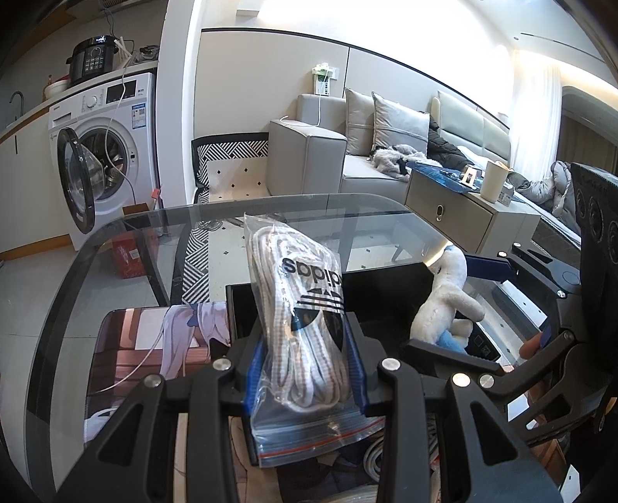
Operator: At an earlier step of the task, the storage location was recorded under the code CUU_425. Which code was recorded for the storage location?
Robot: CUU_425
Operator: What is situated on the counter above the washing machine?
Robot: A black, rounded kitchen appliance is on the counter above the washing machine.
Operator: Of point (138,387) and the black open box near (387,287), which is a longer way from the camera?
Robot: The black open box near (387,287).
Operator: Does the grey sofa near (367,168) lie beyond 200 centimetres of the camera?
Robot: No.
Operator: Which is the more distant of the printed mat near (154,349) and point (217,133)?
Robot: Point (217,133).
Operator: is point (352,271) behind point (378,207) depth-wise
Robot: No.
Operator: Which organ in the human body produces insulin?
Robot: The pancreas produces insulin.
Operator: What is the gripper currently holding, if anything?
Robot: A clear plastic bag containing white cord
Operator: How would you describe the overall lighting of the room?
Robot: Bright indoor lighting
